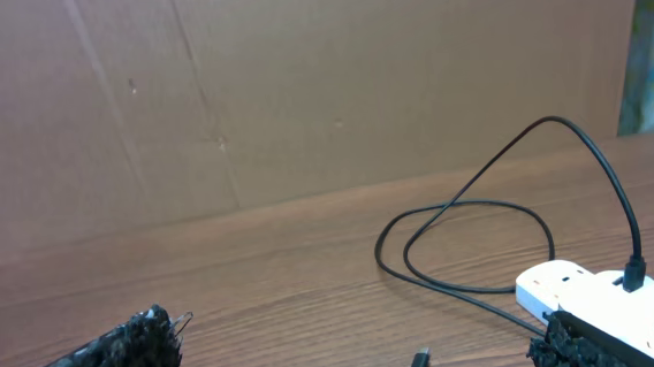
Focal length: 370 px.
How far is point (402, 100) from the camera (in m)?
0.594
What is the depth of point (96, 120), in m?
0.570
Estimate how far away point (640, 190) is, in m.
0.475
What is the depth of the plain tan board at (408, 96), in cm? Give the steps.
Actual size ≈ 66.5 cm
Edges: (211, 96), (620, 96)
Apparent size = 620 - 211 = 409 px
Depth = focal length · actual size / apparent size = 370 · 66.5 / 409 = 60.2 cm
